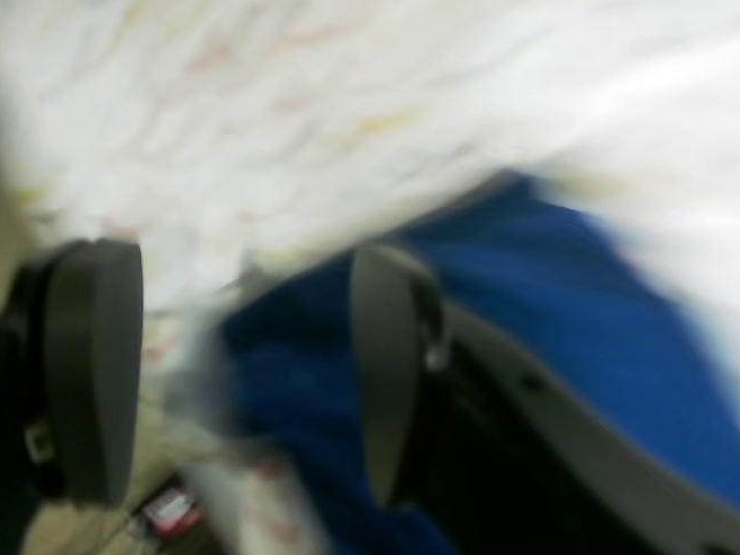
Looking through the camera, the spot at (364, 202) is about 10 inches away.
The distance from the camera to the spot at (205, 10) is 10 inches.
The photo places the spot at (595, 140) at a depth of 10 inches.
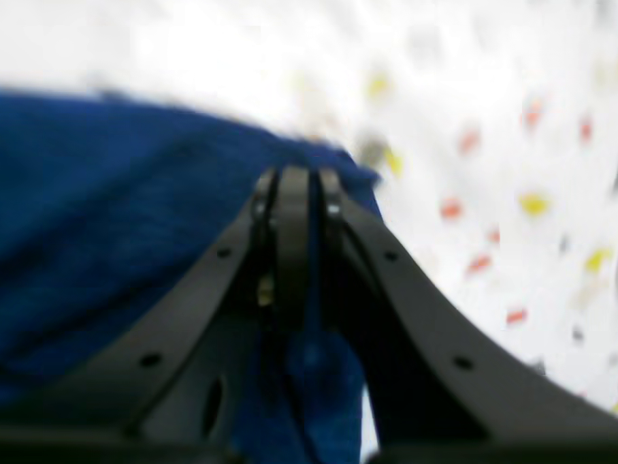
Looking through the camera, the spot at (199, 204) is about 5 inches away.
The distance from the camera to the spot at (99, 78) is 5 inches.
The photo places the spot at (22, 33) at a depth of 5 inches.
